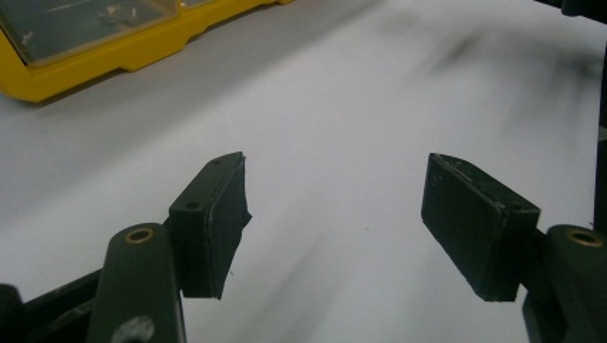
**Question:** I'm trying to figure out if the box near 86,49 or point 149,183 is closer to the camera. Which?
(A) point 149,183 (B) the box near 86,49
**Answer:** A

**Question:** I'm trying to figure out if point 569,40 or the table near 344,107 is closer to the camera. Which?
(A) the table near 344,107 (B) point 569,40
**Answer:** A

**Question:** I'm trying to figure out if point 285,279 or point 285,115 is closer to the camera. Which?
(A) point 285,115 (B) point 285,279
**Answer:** B

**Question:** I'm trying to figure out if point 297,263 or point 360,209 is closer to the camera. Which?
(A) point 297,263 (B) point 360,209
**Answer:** A

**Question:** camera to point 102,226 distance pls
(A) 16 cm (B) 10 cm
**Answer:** A

